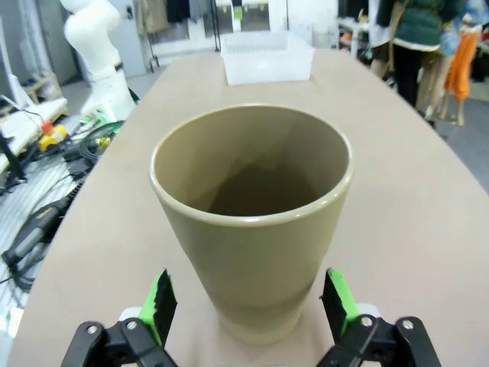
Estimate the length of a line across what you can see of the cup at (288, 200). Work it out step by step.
Real span ≈ 7.8 cm
Endpoints: (187, 255), (354, 165)
Span in pixels = √((354 − 187)² + (255 − 165)²) = 190 px
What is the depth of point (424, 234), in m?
0.261
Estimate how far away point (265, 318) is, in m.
0.143
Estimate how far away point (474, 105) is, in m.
2.470
